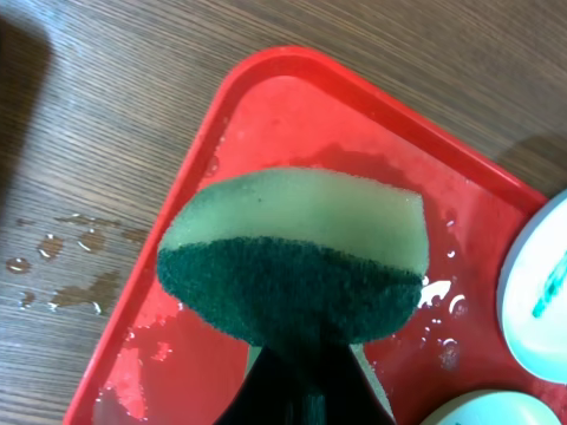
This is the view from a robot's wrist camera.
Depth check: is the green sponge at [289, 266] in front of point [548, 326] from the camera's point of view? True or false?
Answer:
True.
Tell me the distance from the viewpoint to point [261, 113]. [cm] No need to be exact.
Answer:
~23 centimeters.
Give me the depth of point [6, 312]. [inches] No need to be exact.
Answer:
~9 inches.
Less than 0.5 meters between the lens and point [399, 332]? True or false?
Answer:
True.
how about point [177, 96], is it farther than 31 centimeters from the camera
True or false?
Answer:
False.
